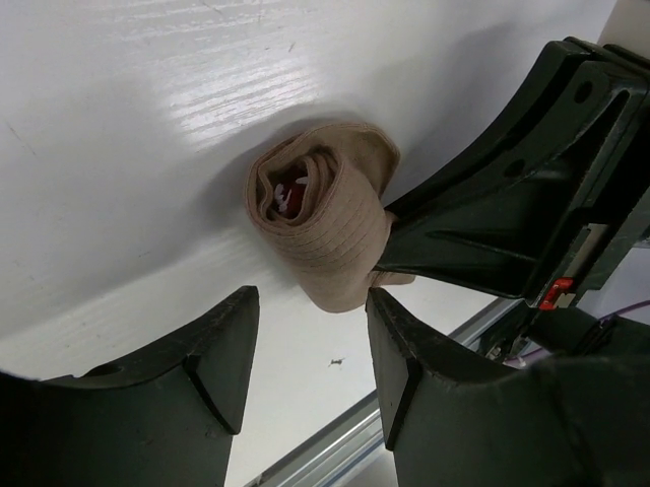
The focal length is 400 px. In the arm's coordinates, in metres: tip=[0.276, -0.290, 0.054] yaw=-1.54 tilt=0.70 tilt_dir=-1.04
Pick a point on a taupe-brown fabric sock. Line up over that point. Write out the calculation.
Taupe-brown fabric sock: at (332, 244)
Where the gripper would land: (281, 264)
Gap right in the image ≈ 0.014 m
Gap up in the image ≈ 0.013 m
Image right, in the arm's axes = (cos(yaw), sin(yaw)) = (cos(-1.54), sin(-1.54)) = (0.031, -1.000)
Image up, in the arm's axes = (-sin(yaw), cos(yaw)) = (1.000, 0.031)
Move = gap right × image right + gap up × image up = 0.014 × (0.031, -1.000) + 0.013 × (1.000, 0.031) = (0.013, -0.014) m
New position = tip + move = (0.276, -0.290) + (0.013, -0.014) = (0.289, -0.304) m
Length of the move = √(0.013² + (-0.014)²) = 0.019 m
Lined up to begin with (within 0.02 m)? 0.019 < 0.02, so yes
